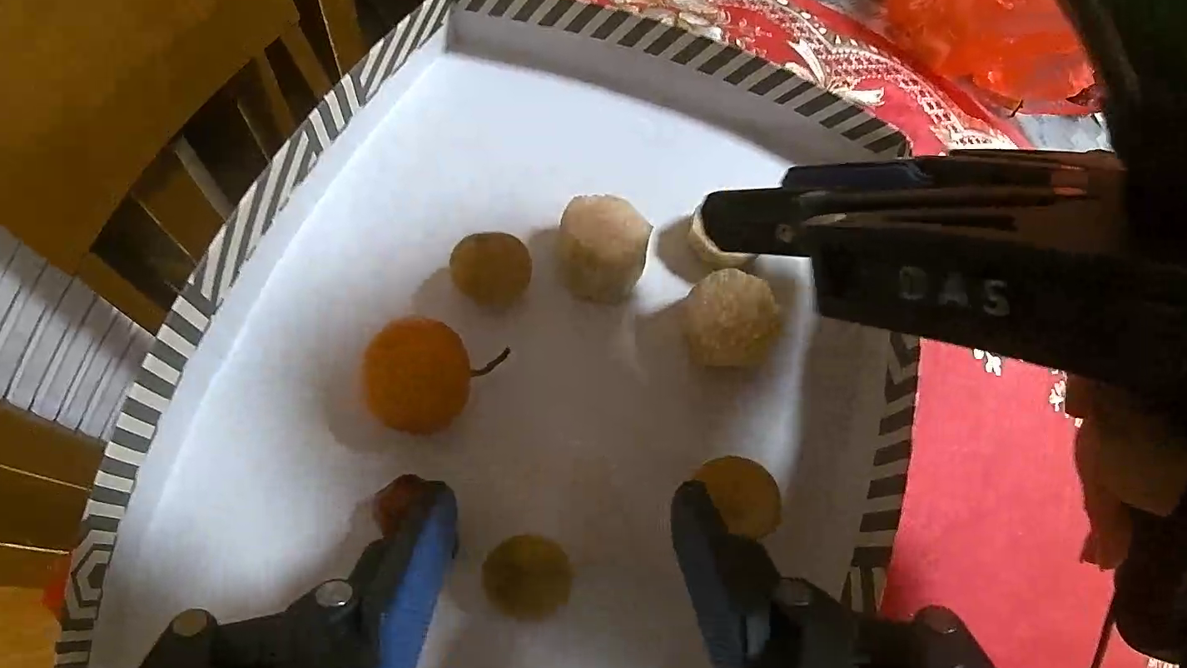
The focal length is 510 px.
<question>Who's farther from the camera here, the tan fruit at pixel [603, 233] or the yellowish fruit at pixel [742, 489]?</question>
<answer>the tan fruit</answer>
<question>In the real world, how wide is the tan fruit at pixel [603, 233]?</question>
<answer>3 cm</answer>
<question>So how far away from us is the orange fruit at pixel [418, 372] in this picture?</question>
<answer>13 cm</answer>
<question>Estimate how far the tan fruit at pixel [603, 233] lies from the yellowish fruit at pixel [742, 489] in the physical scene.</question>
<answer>9 cm</answer>
